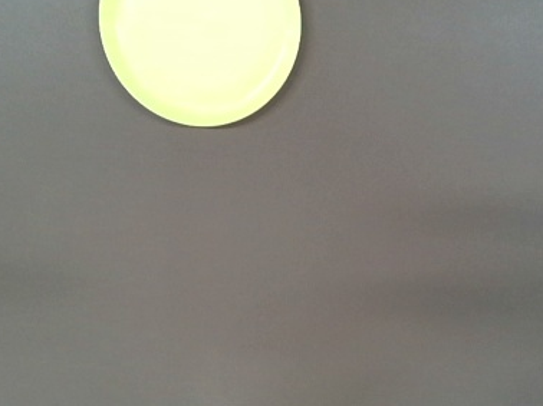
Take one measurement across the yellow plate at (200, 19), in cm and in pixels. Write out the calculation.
True size ≈ 18.5 cm
Edges: (99, 20), (302, 20)
Size in the image = 302 − 99 = 203 px
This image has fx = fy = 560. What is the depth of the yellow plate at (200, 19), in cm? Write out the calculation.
Distance = focal length × true size / size in the image = 560 × 18.5 / 203 = 51.0 cm
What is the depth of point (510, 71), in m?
0.537
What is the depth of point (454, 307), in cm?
61.5
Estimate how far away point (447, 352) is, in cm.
63.2
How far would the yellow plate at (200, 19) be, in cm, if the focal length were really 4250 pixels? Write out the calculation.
Distance = focal length × true size / size in the image = 4250 × 18.5 / 203 = 387.3 cm
